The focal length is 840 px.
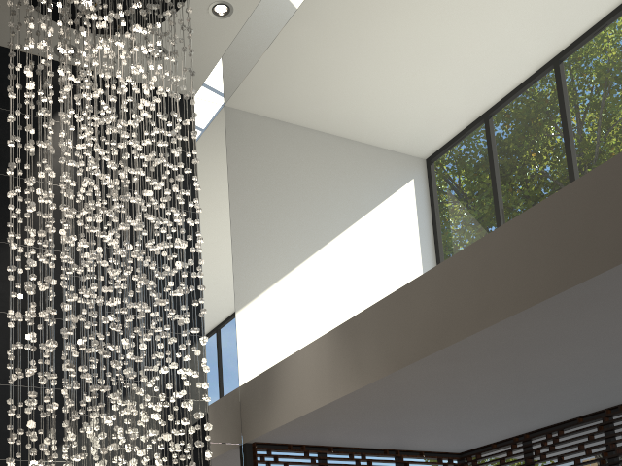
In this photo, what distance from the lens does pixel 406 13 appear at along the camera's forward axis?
286 inches

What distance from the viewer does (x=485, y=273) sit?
4.62 meters

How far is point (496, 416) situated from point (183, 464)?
2.49m

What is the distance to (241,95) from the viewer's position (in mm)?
8016

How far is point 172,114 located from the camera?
5.94 meters

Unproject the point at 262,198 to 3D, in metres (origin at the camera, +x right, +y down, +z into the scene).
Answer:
(-0.44, -0.29, 7.92)

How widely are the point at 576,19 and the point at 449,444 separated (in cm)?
360

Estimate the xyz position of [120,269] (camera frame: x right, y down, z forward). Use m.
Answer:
(-1.40, 0.26, 6.25)

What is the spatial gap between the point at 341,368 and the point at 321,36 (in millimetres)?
2986

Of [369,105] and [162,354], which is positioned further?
[369,105]

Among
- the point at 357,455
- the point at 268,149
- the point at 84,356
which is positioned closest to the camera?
the point at 84,356

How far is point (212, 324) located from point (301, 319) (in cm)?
90

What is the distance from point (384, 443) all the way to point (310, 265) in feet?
5.91

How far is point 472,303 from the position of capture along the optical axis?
466 centimetres

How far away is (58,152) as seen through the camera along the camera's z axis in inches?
277

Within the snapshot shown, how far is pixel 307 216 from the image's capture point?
319 inches

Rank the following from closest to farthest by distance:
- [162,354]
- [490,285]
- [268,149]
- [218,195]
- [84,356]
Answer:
[490,285]
[162,354]
[84,356]
[218,195]
[268,149]

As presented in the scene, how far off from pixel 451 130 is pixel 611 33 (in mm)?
1802

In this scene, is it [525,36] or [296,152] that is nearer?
[525,36]

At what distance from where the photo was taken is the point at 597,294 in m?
4.19

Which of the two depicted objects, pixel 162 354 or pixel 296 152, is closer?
pixel 162 354

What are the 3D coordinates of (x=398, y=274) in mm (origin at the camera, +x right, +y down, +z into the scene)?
(861, 404, 8415)

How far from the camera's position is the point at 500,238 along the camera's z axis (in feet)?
15.0
